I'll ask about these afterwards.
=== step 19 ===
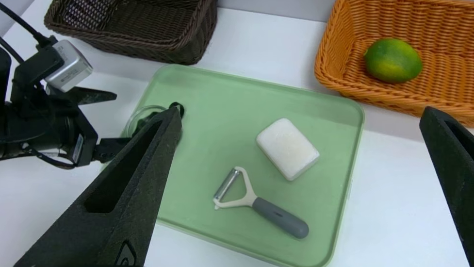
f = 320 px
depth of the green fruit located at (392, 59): 46cm
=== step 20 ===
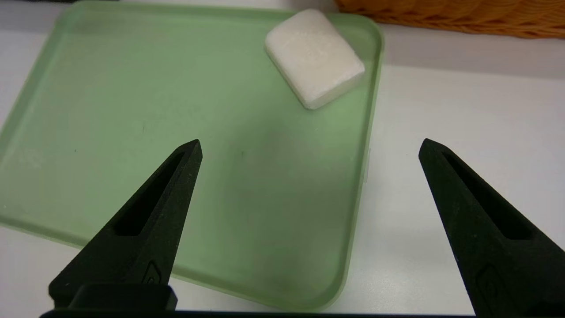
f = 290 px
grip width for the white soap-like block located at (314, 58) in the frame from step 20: 6cm
